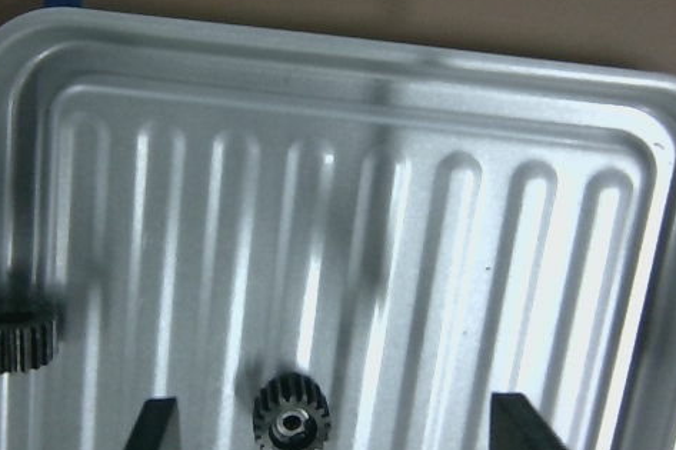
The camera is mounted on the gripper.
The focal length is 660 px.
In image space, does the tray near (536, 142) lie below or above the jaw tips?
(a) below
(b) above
(b)

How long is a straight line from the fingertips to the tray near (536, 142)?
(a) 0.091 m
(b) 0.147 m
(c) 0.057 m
(a)

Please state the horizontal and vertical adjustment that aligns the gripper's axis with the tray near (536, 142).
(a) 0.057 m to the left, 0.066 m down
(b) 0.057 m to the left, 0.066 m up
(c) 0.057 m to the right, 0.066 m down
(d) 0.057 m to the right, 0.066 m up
(d)

